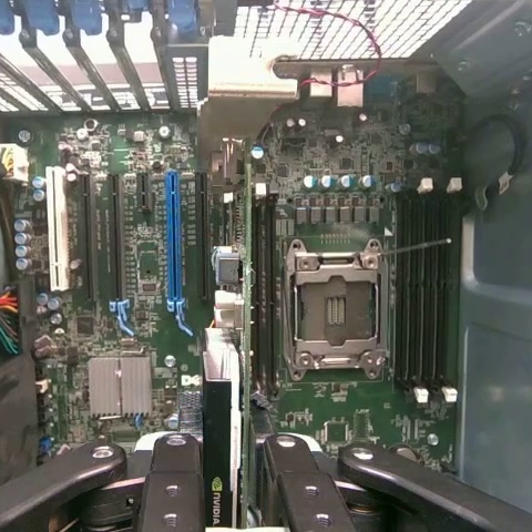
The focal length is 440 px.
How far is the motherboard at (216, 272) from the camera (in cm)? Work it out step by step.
Physical size ≈ 31.4 cm
Edge pixels: (24, 272), (458, 272)
Size in the image = 458 - 24 = 434 px
Depth = focal length * physical size / size in the image = 440 * 31.4 / 434 = 31.8 cm
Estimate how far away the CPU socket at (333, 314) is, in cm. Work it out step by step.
Physical size ≈ 8.3 cm
Edge pixels: (332, 253), (334, 369)
Size in the image = sqrt((334 - 332)^2 + (369 - 253)^2) = 116 px
Depth = focal length * physical size / size in the image = 440 * 8.3 / 116 = 31.5 cm
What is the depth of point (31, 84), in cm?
25.0
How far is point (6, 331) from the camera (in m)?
0.284
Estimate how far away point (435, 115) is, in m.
0.307
